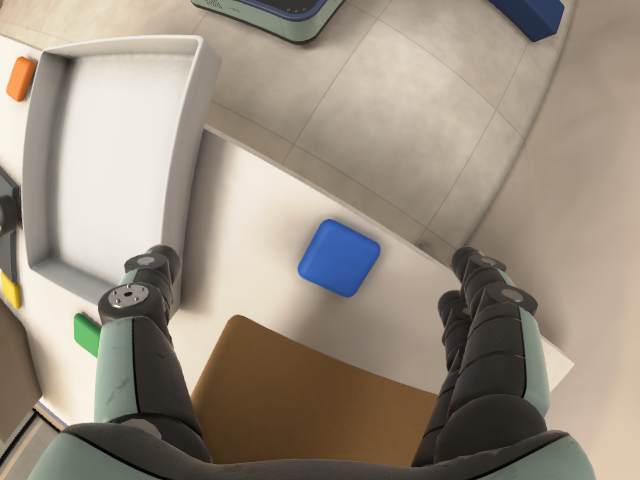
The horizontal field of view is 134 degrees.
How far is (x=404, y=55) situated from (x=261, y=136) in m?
0.618

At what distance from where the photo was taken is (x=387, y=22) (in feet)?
2.558

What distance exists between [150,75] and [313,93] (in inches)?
30.78

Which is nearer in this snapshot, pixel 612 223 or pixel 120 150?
pixel 120 150

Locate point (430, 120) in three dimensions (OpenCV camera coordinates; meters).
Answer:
(0.414, -0.448, 0.900)

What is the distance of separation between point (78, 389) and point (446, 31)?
1.558 m

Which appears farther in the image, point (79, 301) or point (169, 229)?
point (79, 301)

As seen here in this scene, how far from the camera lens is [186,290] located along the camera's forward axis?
0.260 metres

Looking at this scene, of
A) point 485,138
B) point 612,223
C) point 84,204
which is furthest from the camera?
point 485,138

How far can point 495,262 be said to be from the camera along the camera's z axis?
0.391 ft

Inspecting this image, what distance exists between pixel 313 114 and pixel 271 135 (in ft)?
0.546

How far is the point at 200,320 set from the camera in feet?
0.889

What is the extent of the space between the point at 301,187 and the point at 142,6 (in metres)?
1.322

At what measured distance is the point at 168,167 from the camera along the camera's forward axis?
0.175 m

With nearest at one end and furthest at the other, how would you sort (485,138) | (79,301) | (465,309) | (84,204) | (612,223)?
(465,309)
(84,204)
(79,301)
(612,223)
(485,138)

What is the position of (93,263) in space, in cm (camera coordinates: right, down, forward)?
(-26.8, 2.8, 24.5)

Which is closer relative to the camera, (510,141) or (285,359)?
(285,359)

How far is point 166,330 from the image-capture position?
0.091m

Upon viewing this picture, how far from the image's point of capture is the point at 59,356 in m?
0.303

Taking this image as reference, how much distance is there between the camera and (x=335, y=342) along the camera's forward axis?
0.281 meters

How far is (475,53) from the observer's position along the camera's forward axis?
0.805m

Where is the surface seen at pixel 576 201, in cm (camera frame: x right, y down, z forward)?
(78.5, -11.8, 56.9)

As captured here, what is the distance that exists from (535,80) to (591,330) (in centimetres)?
109.7
